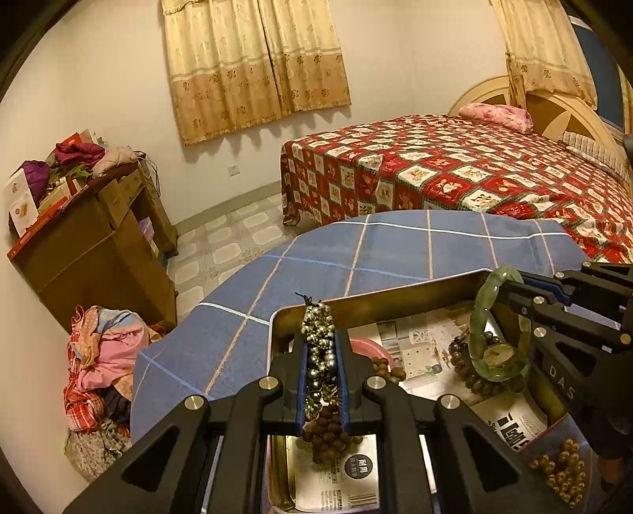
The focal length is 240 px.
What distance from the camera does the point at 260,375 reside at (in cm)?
19.0

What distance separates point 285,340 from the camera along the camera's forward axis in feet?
0.665

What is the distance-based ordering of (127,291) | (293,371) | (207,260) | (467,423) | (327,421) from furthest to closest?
1. (207,260)
2. (127,291)
3. (327,421)
4. (293,371)
5. (467,423)

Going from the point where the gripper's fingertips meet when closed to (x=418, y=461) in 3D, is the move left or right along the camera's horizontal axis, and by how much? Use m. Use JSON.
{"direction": "right", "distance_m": 0.023}

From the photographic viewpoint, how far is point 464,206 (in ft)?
1.288

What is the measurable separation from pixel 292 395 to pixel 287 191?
1365 mm

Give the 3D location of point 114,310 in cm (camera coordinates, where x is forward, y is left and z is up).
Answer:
(78.4, 90.3, -16.6)

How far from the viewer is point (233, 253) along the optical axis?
1.484 m

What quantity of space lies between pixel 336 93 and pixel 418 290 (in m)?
2.269

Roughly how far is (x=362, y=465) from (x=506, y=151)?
3.443 ft

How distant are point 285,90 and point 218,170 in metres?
0.872

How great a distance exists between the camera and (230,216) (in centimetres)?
194.6

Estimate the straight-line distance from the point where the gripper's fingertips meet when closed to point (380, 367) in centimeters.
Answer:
6.0

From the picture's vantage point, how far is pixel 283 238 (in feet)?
4.968

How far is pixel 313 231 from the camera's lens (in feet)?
1.102

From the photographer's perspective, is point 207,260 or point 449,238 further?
point 207,260

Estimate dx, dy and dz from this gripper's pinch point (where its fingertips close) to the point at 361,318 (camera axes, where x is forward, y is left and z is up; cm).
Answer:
(7.7, -3.6, -0.6)

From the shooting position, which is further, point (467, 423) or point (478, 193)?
point (478, 193)

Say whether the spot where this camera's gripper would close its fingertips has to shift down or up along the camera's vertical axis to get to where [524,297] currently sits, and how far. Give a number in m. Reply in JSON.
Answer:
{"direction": "up", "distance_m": 0.020}

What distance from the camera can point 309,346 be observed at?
10.1cm

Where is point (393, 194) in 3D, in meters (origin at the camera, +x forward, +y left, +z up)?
(0.588, -0.191, 0.202)

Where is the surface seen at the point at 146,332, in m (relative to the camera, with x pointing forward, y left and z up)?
(0.791, 0.709, -0.245)

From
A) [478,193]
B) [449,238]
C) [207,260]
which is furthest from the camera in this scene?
[207,260]

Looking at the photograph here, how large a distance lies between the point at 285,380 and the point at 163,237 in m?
1.817

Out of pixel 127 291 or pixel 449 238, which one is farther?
pixel 127 291

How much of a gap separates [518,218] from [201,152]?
6.678ft

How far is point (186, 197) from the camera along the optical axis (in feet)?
5.756
